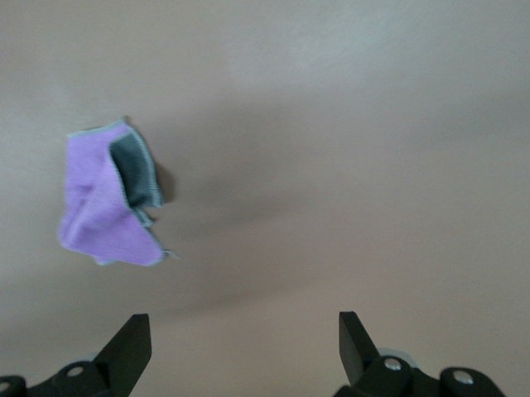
(1) Work out how far left or right the towel at 111,177 is from the claw. Report lengths in inches. Digits only. Use signs: + is right.
Solution: -7.1
(2) How far ahead, along the approach direction, is the towel at 111,177 from the gripper fingers in inches? Digits only.
Solution: 9.6
